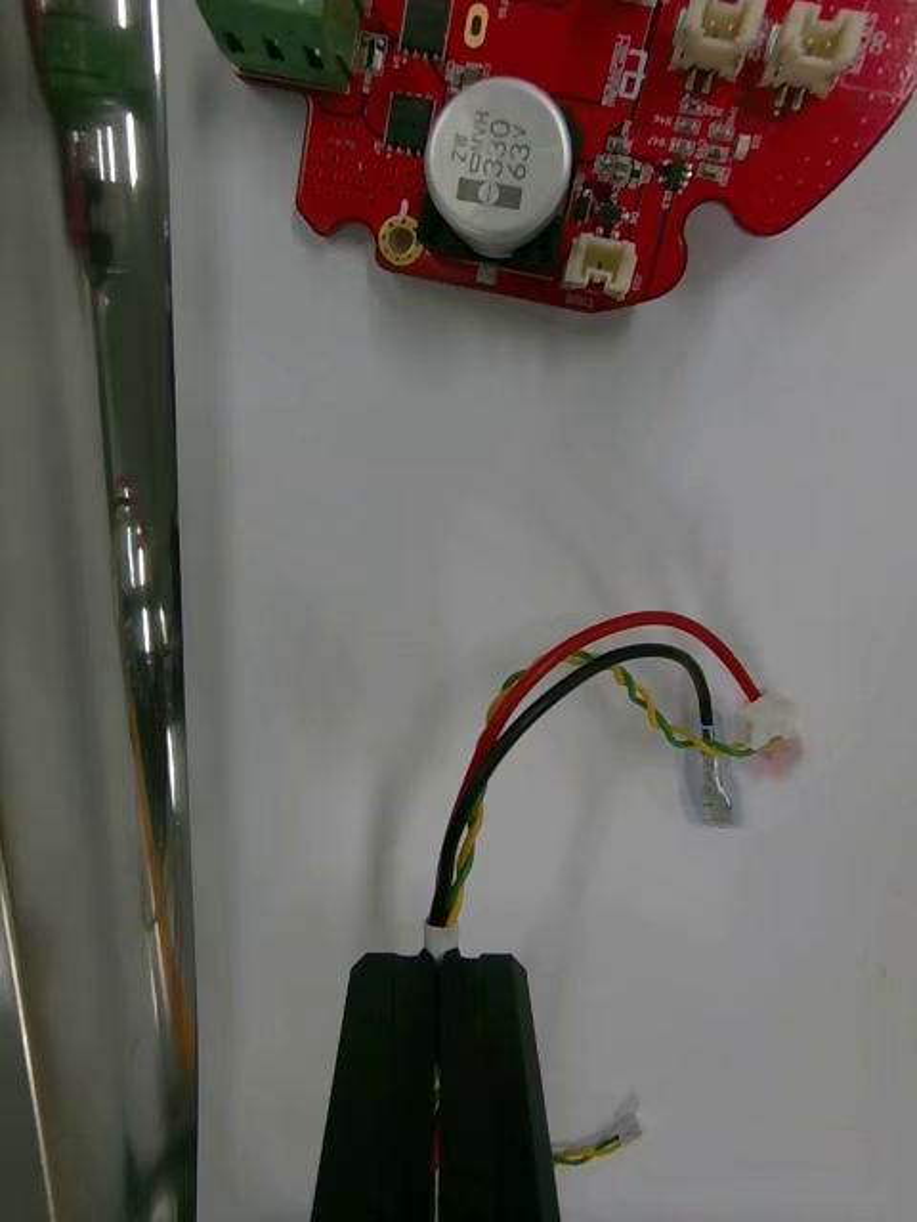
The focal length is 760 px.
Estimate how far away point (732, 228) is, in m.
0.105
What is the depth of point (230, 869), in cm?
13.4
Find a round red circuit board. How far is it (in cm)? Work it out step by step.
Pixel: (650, 142)
Edge pixels: (304, 155), (864, 155)
Size in pixels = 864 - 304 = 560 px
Physical size ≈ 6.9 cm
Depth = focal length · physical size / size in pixels = 760 · 6.9 / 560 = 9.4 cm
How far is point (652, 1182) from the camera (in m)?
0.160
